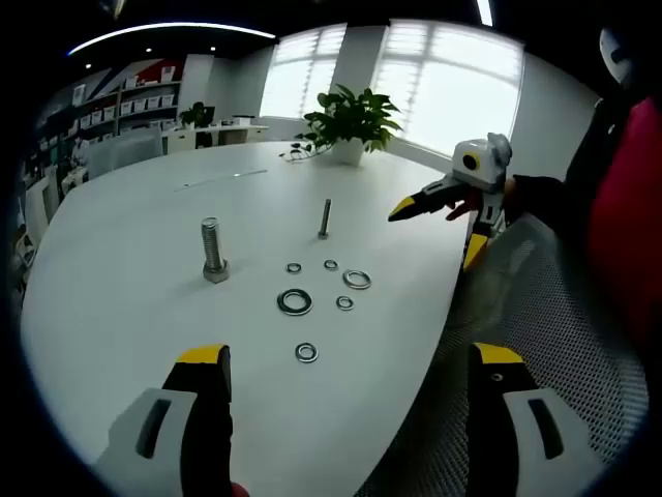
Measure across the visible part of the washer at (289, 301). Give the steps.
Real span: about 3.7 cm
Edge pixels: (276, 301), (311, 301)
Span in the image = 311 - 276 = 35 px
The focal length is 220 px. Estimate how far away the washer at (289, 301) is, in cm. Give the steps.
Depth = focal length * real span / span in the image = 220 * 3.7 / 35 = 23.3 cm
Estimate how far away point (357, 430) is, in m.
0.12
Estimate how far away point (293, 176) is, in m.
0.61
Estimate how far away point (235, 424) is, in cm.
10.6
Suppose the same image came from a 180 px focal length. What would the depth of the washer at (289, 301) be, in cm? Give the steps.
Depth = focal length * real span / span in the image = 180 * 3.7 / 35 = 19.0 cm
